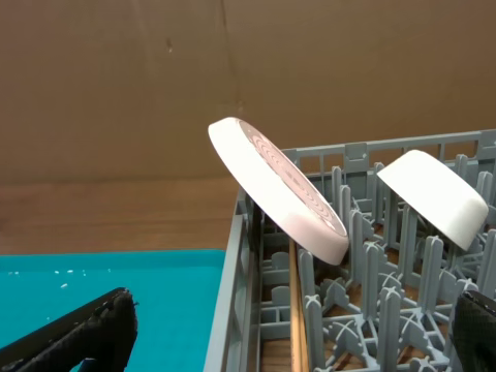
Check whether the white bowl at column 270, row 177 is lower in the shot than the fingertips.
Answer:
no
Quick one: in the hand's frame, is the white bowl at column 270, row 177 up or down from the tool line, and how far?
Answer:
down 1.1 inches
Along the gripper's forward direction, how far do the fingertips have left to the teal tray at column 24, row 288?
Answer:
9.0 inches
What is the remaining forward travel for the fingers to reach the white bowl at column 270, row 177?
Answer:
6.3 inches
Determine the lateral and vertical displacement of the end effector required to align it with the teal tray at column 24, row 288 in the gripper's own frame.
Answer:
left 12.5 inches / down 7.9 inches
